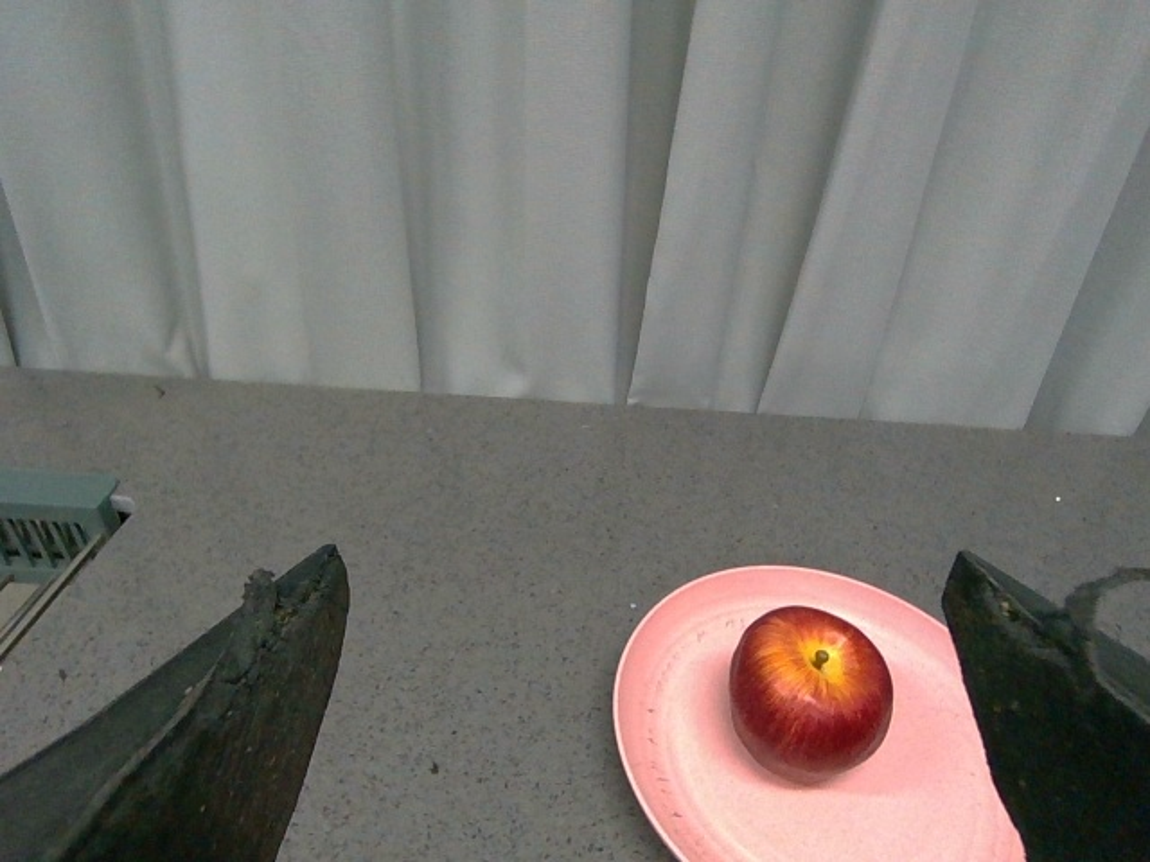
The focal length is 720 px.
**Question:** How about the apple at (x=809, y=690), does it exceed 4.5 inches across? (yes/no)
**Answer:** No

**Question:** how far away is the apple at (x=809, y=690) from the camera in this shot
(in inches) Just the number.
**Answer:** 13.3

